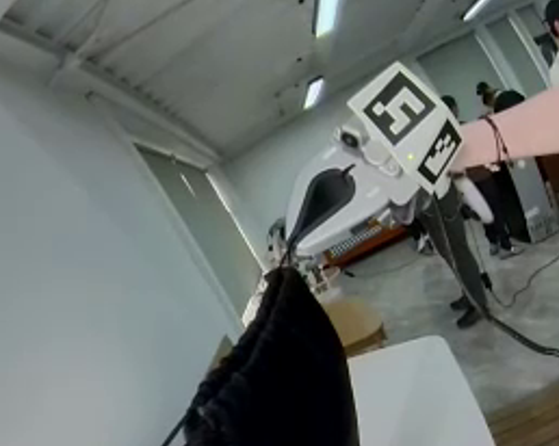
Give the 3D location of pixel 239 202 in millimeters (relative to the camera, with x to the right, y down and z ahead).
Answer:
(-602, -326, 5300)

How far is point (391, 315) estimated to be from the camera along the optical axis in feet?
10.908

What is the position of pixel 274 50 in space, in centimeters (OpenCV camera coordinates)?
(5.3, -185.3, 371.2)

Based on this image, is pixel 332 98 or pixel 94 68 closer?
pixel 94 68

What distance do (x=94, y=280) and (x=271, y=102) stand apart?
15.220 feet

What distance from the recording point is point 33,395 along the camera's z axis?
18.50 inches

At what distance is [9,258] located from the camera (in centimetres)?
62.3

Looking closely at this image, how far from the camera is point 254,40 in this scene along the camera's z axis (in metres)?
3.276

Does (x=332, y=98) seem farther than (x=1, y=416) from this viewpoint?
Yes

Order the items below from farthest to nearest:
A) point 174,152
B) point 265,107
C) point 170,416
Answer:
point 265,107, point 174,152, point 170,416

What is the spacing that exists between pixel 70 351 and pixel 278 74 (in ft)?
14.243

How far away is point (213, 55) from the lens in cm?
307.6

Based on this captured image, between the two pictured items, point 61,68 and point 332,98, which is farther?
point 332,98

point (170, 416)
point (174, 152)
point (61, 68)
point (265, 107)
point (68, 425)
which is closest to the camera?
point (68, 425)

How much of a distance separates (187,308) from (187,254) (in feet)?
1.749

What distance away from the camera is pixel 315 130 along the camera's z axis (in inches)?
222.36

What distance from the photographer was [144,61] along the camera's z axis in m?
2.476

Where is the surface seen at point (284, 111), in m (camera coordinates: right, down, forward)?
(0.142, -1.702, 5.417)

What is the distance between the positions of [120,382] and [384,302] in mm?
3282

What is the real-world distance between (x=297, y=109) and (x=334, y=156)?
5.450 meters

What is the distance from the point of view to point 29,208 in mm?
806

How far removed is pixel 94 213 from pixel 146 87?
2.062 meters

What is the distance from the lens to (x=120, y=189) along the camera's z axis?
1.556 meters
